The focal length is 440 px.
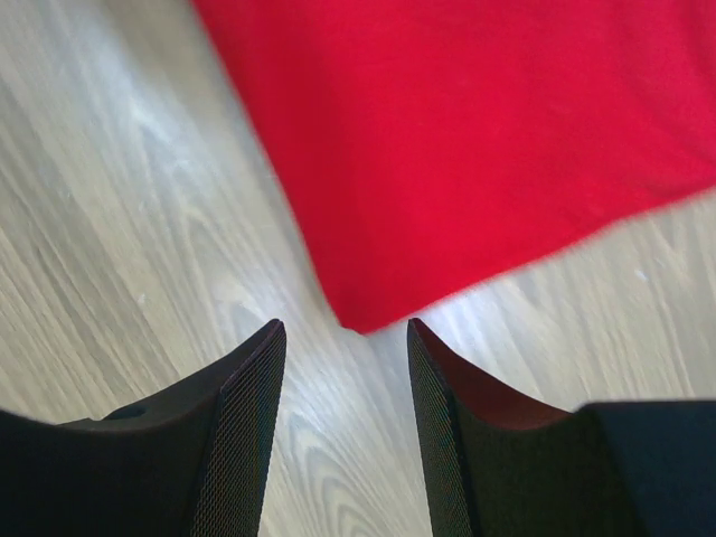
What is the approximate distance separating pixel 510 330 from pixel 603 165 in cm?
8.8

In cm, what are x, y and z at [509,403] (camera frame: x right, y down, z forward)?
(2.7, 2.3, 7.8)

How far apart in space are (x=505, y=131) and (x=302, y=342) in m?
0.136

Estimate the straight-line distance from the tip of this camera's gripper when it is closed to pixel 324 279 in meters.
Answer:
0.066

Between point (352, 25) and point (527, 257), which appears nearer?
point (352, 25)

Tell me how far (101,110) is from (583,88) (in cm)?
20.8

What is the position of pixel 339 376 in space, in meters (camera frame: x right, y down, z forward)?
(-0.010, 0.053, 0.224)

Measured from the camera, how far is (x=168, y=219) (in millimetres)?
203

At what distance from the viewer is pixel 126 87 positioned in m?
0.190

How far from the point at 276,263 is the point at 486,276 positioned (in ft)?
0.330

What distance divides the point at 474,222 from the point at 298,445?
146 millimetres

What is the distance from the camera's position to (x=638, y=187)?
200mm

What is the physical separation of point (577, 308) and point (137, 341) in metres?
0.220

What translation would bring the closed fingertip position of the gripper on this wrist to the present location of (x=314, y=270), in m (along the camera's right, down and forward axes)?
(-0.016, -0.020, 0.062)

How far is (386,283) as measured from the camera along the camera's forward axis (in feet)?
0.700

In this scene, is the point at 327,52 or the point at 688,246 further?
the point at 688,246

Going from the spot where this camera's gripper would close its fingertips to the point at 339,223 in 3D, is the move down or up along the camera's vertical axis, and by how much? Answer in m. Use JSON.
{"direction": "up", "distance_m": 0.042}

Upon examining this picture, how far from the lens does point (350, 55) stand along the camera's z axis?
7.37 inches

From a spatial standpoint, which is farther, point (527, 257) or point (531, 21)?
point (527, 257)

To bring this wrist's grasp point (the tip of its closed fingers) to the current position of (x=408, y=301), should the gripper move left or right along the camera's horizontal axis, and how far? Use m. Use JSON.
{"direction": "right", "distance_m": 0.029}

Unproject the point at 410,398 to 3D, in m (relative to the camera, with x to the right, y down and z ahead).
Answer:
(0.026, 0.066, 0.229)

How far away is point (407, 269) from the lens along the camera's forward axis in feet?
0.693

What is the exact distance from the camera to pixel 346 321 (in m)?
0.218

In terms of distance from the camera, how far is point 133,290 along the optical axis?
21.0 cm

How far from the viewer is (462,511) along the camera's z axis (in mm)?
70
